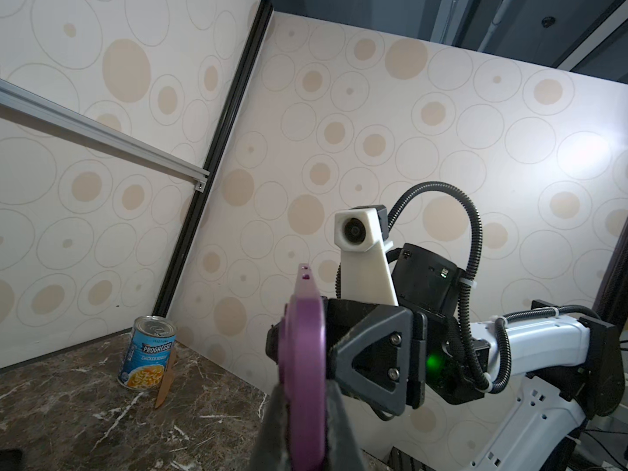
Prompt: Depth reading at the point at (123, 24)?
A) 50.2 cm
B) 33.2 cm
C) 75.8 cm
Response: A

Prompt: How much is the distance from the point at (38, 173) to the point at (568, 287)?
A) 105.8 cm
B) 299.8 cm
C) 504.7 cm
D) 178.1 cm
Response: A

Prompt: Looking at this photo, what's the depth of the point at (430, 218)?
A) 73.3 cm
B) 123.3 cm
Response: A

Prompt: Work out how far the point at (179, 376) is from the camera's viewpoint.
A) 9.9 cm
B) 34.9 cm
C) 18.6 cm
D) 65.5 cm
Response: D

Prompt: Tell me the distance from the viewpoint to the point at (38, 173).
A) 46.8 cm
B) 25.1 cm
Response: A

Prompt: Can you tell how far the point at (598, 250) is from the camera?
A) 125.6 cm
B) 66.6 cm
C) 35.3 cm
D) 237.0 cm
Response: B

